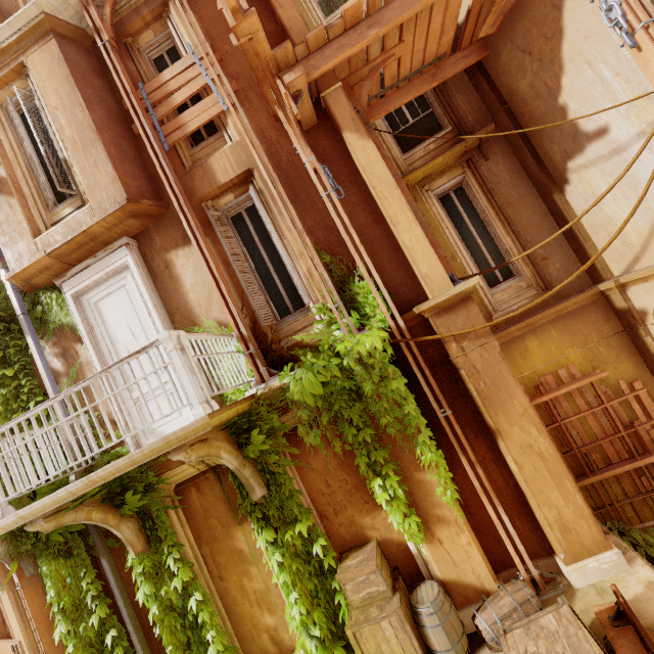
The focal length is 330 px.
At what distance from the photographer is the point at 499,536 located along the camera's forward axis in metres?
5.01

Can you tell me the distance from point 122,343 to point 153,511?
118 inches

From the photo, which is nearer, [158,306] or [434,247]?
[434,247]

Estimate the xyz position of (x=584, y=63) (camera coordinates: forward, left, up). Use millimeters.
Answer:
(4988, -3920, 4014)

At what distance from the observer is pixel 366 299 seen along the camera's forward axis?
5.28 m

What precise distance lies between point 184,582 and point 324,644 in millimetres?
2453

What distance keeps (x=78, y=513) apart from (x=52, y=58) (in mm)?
7883

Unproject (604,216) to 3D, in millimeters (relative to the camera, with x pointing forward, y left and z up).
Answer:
(5699, -4835, 1932)

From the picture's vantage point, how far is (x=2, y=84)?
6312mm

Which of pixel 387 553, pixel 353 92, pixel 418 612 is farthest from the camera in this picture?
pixel 353 92

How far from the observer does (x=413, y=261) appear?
5.10 m

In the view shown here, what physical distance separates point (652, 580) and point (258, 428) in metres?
5.49

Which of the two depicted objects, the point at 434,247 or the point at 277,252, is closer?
the point at 434,247

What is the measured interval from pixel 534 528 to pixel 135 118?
957 centimetres

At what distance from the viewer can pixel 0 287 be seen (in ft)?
21.8

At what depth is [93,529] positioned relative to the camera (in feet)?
18.5

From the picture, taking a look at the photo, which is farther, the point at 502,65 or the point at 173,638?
the point at 502,65

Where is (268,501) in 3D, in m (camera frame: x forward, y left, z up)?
(5.10, 0.92, -2.72)

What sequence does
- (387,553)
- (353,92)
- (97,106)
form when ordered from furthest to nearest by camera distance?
(97,106) → (353,92) → (387,553)

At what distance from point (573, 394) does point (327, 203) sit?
5721mm

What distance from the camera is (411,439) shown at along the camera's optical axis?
464 cm

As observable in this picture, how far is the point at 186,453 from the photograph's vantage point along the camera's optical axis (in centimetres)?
403

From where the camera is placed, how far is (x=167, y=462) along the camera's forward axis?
558cm
